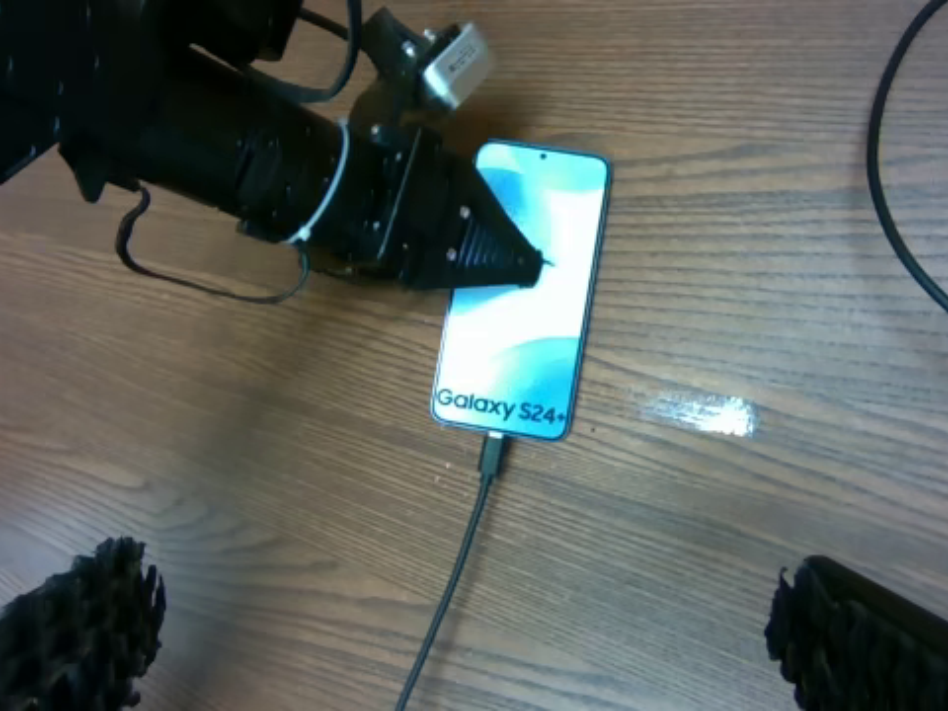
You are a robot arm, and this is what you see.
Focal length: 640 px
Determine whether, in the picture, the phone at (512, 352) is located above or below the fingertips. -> The phone at (512, 352) appears above the fingertips in the picture.
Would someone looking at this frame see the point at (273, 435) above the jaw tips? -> Yes.
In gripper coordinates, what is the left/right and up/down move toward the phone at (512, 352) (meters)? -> Move 0.015 m right and 0.078 m down.
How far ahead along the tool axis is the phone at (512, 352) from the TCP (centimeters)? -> Around 25.6 cm to go.
